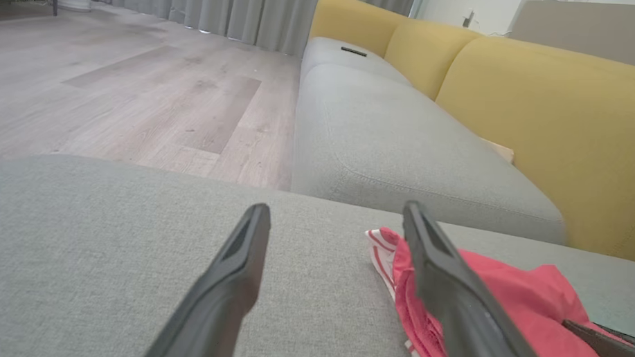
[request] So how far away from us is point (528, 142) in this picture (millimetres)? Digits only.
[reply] 936
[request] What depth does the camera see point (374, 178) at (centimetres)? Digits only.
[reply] 61.2
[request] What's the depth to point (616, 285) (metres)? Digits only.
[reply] 0.402
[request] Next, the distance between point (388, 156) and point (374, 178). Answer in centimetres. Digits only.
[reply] 7.8
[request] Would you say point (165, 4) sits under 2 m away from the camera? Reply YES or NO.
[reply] NO.
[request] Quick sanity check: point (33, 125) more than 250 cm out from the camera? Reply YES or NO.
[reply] NO.
